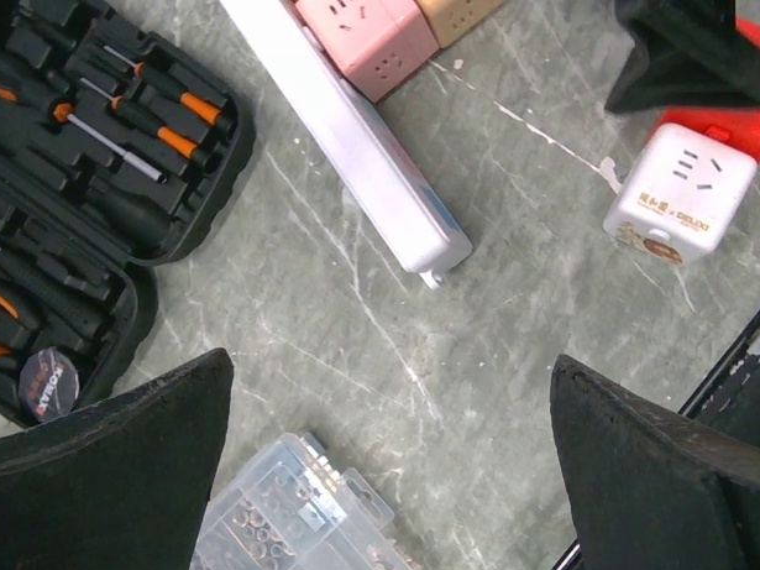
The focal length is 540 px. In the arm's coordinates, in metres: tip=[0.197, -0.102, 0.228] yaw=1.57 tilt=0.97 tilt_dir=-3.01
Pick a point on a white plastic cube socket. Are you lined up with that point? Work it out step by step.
White plastic cube socket: at (688, 182)
Spot straight below the gripper: (465, 348)
Gap right in the image ≈ 0.126 m
Gap up in the image ≈ 0.092 m
Image right, in the arm's axes = (cos(yaw), sin(yaw)) = (cos(1.57), sin(1.57)) = (0.001, 1.000)
Image up, in the arm's axes = (-sin(yaw), cos(yaw)) = (-1.000, 0.001)
Move = gap right × image right + gap up × image up = 0.126 × (0.001, 1.000) + 0.092 × (-1.000, 0.001) = (-0.092, 0.126) m
Goal = tip + move = (0.197, -0.102) + (-0.092, 0.126) = (0.105, 0.024) m
Distance to move = √((-0.092)² + 0.126²) = 0.156 m
Lined up (within 0.02 m)? 0.156 ≥ 0.02, so no
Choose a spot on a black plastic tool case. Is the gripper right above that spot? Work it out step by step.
Black plastic tool case: at (22, 176)
Spot straight below the gripper: (465, 348)
Gap right in the image ≈ -0.333 m
Gap up in the image ≈ 0.127 m
Image right, in the arm's axes = (cos(yaw), sin(yaw)) = (cos(1.57), sin(1.57)) = (0.001, 1.000)
Image up, in the arm's axes = (-sin(yaw), cos(yaw)) = (-1.000, 0.001)
Move = gap right × image right + gap up × image up = -0.333 × (0.001, 1.000) + 0.127 × (-1.000, 0.001) = (-0.127, -0.333) m
Goal = tip + move = (0.197, -0.102) + (-0.127, -0.333) = (0.070, -0.435) m
Distance to move = √((-0.127)² + (-0.333)²) = 0.356 m
Lined up (within 0.02 m)? 0.356 ≥ 0.02, so no
